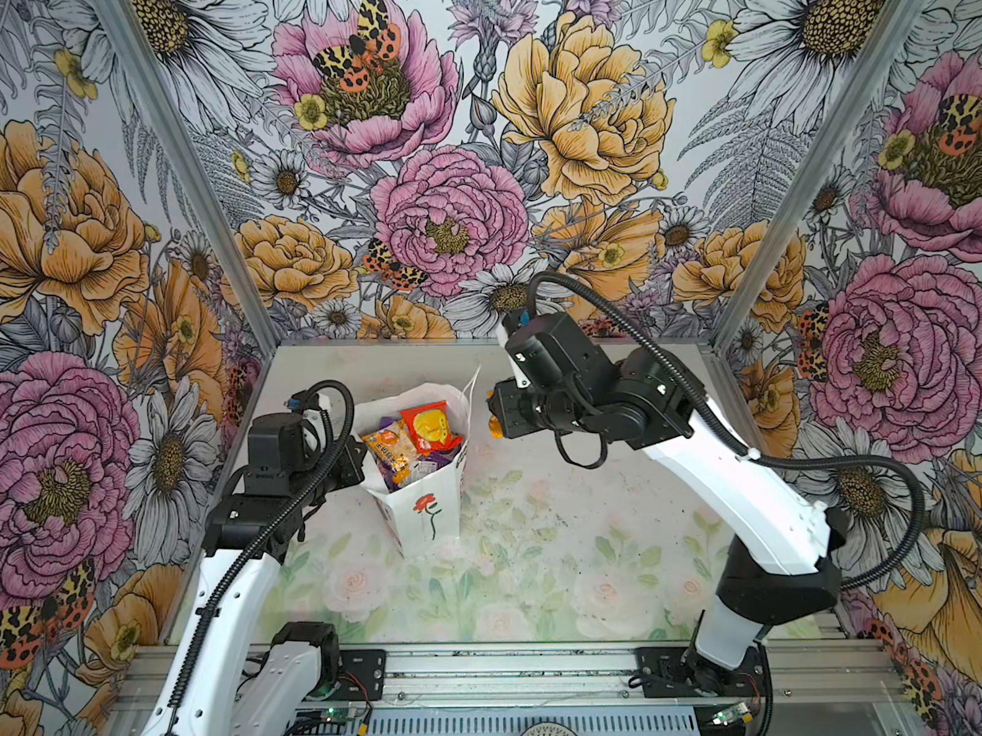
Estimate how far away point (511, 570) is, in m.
0.86
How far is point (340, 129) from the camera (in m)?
0.86
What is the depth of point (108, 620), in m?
0.72
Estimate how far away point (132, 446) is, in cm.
76.6
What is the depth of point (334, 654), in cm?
67.9
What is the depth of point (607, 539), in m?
0.90
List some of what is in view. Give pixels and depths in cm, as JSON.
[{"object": "aluminium front rail", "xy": [367, 689], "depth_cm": 73.3}]
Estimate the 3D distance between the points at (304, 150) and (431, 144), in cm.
23.9
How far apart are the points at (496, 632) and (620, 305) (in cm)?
81.1
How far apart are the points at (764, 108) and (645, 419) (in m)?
0.79
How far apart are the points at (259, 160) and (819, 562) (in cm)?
104.6
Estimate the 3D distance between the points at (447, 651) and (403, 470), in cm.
31.0
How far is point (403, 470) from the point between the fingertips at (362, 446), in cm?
7.7
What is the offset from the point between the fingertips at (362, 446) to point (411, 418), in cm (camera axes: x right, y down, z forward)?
7.3, -4.2, 3.5
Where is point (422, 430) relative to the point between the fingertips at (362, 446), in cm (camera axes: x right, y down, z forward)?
9.1, -2.2, 3.3
